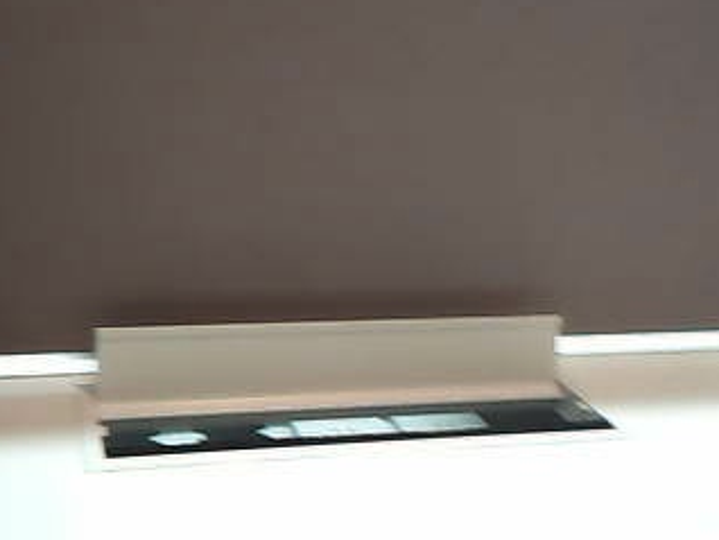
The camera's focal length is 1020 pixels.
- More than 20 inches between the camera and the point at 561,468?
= Yes.
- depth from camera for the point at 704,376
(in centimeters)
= 89.3
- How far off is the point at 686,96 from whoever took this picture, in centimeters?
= 83.8
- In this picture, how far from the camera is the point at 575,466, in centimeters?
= 70.8
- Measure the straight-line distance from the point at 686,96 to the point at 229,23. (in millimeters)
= 373
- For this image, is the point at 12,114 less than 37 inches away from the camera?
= Yes.
